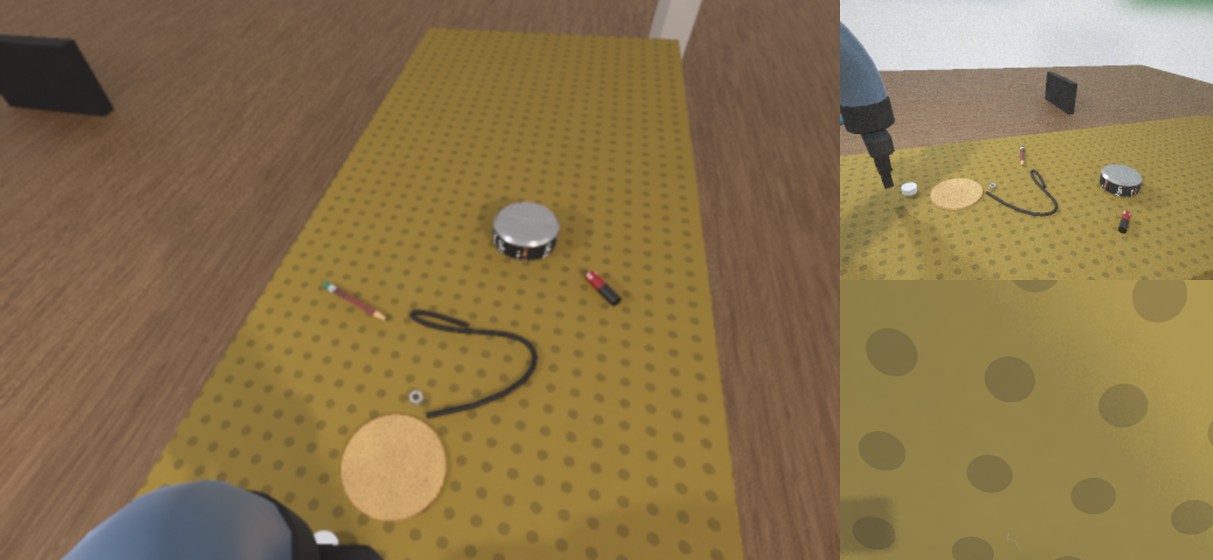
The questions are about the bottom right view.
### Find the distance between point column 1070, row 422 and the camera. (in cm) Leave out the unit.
12.6

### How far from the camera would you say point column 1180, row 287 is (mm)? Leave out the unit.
109

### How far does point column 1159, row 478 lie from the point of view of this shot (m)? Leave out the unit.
0.131

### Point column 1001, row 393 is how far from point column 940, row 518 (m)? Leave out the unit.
0.038

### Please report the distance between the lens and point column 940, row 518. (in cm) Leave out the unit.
14.2

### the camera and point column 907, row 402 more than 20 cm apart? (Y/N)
N.

